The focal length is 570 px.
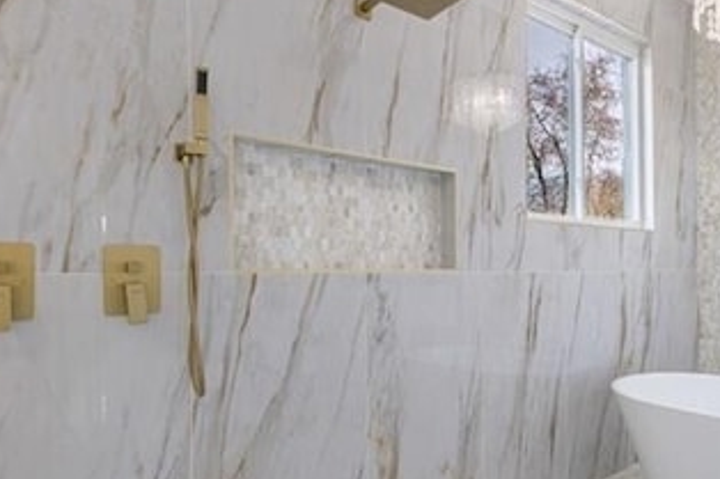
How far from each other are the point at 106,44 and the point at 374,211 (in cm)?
91

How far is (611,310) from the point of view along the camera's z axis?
268 cm

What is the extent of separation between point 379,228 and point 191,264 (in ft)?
2.27

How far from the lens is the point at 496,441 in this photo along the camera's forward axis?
2187mm

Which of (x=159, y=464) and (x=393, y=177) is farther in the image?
(x=393, y=177)

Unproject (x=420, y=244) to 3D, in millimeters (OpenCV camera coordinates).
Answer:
(243, 23, 2128)

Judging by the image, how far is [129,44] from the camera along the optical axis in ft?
5.10

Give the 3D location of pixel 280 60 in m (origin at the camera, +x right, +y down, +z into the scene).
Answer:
(-0.21, -0.52, 1.78)

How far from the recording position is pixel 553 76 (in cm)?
274

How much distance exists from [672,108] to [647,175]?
48 centimetres

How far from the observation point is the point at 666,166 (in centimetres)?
305

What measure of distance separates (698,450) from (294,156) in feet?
5.93

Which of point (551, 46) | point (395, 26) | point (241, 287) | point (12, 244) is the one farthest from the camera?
point (551, 46)

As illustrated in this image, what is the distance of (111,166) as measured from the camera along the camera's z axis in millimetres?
1512

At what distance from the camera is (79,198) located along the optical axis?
4.82ft

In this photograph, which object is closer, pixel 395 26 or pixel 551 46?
pixel 395 26

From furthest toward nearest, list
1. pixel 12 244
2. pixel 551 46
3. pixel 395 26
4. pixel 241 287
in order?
1. pixel 551 46
2. pixel 395 26
3. pixel 241 287
4. pixel 12 244

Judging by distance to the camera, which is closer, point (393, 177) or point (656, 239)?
point (393, 177)

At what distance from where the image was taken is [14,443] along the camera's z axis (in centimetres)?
137

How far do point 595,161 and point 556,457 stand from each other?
1.50m

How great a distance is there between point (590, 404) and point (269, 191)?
182cm

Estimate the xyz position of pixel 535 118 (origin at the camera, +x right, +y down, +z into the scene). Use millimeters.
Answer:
(842, -566, 2636)

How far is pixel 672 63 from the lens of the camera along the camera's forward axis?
3143 millimetres
